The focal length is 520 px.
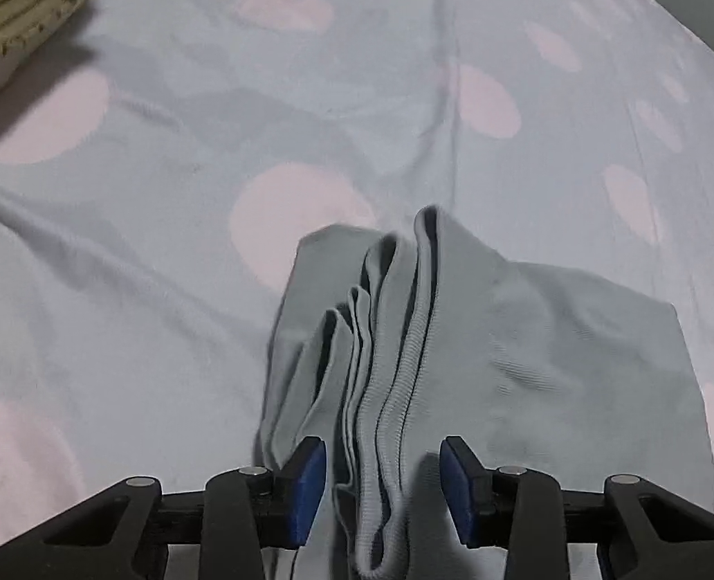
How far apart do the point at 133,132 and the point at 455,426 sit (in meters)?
0.190

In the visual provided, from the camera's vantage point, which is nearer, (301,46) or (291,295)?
(291,295)

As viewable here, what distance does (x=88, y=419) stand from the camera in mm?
158

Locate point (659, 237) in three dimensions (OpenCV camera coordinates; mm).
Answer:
(229, -44, 346)

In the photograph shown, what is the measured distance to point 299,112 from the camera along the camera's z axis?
262 millimetres

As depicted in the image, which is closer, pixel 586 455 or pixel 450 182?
pixel 586 455

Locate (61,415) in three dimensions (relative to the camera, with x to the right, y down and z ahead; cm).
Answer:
(-10.3, 4.1, 15.5)

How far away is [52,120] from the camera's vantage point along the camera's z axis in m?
0.206

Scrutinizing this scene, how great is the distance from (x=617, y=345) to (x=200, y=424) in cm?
17.8

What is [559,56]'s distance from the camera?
0.426m

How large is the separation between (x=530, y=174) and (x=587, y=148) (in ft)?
0.294

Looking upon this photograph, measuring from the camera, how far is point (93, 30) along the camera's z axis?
240 millimetres

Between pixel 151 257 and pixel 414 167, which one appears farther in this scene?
pixel 414 167

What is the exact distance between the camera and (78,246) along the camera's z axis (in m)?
0.185

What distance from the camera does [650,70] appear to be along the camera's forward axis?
542mm

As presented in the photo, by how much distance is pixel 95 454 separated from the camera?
15.4 centimetres

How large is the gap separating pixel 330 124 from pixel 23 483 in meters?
0.219
